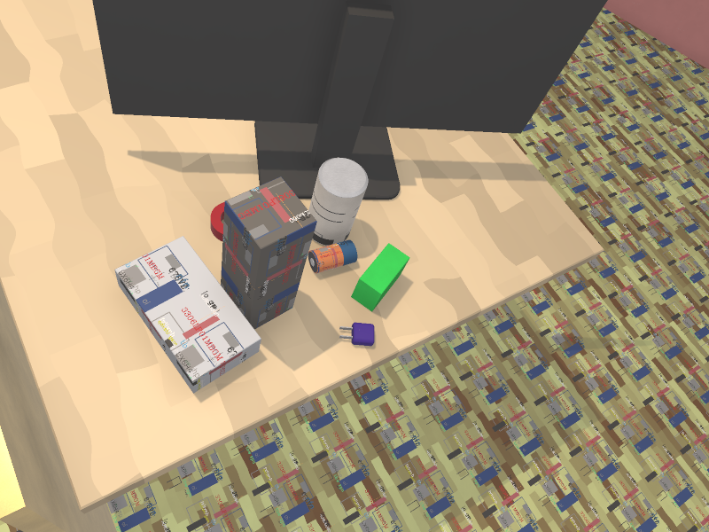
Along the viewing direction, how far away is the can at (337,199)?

73.9cm.

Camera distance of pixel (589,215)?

197.4cm.

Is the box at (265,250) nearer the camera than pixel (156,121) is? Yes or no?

Yes.

